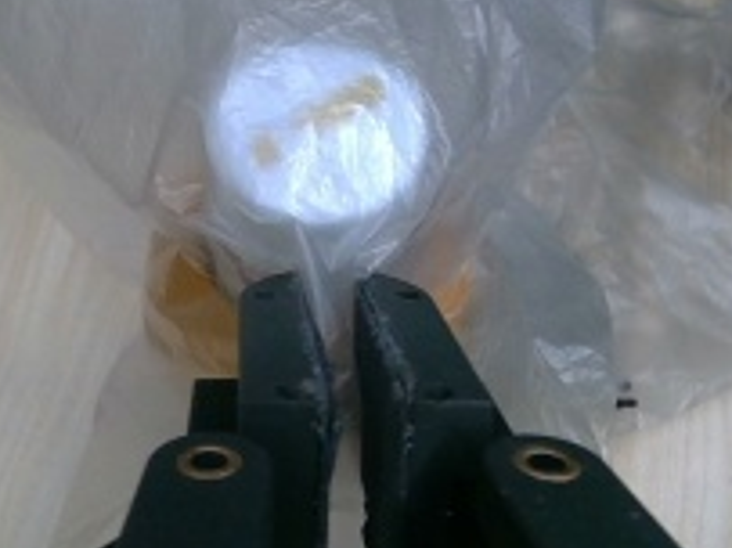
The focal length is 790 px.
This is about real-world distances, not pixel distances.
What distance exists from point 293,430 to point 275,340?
0.50 inches

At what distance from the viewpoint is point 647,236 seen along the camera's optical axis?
0.29 m

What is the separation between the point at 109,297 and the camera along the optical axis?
0.872 ft

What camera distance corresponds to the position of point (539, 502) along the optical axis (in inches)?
2.70

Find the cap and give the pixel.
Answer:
[315,142]

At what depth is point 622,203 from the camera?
29.2 cm

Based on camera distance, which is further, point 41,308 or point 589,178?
point 589,178

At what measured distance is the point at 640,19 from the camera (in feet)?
1.05

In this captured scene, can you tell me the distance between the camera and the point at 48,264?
269mm

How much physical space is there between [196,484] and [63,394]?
0.20 m

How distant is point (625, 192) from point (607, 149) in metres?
0.02

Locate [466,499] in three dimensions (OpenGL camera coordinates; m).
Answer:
(0.010, -0.023, -0.080)

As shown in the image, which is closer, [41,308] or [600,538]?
[600,538]

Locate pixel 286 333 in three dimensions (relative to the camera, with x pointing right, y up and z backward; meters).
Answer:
(-0.009, -0.007, -0.088)

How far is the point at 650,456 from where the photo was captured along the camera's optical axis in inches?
10.25

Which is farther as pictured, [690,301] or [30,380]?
[690,301]

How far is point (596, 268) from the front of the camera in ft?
0.93

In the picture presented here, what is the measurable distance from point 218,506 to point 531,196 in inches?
9.39
